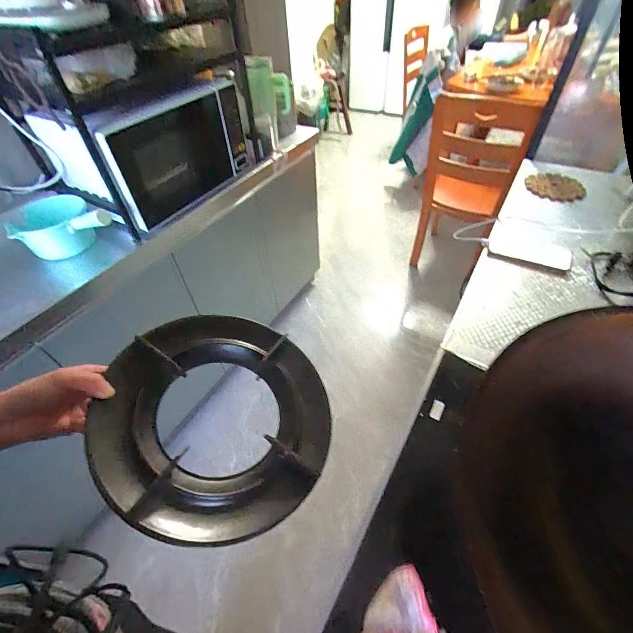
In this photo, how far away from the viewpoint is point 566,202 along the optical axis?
2.903 feet

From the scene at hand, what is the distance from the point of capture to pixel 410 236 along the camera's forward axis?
1.97 metres

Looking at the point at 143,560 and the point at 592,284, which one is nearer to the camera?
the point at 592,284

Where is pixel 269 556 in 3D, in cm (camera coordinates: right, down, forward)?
(-14.6, 74.9, 104.9)

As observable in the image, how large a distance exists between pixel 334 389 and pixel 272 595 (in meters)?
0.68

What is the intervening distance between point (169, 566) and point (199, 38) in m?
1.54

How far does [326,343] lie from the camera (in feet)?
4.93

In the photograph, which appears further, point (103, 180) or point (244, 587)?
point (244, 587)

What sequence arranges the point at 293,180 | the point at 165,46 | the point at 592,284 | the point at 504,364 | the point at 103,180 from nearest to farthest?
1. the point at 504,364
2. the point at 592,284
3. the point at 103,180
4. the point at 165,46
5. the point at 293,180

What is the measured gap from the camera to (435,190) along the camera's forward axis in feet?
5.60

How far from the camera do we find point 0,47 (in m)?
0.66

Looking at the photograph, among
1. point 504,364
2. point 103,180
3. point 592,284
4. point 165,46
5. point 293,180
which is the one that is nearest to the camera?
point 504,364

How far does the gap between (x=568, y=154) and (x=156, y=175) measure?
2.20m

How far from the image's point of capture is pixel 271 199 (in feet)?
4.52

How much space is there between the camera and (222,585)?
100.6cm

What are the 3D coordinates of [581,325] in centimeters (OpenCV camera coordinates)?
(29.0, 1.0, 36.8)

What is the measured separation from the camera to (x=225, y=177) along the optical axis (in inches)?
40.48

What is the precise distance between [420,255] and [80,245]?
62.57 inches

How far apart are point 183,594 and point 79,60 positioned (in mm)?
1349

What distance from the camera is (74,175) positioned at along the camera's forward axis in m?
0.84

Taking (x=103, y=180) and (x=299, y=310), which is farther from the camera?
(x=299, y=310)

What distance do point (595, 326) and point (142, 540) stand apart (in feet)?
4.22

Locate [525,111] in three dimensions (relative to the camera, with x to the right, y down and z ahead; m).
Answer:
(0.883, -0.863, 1.417)
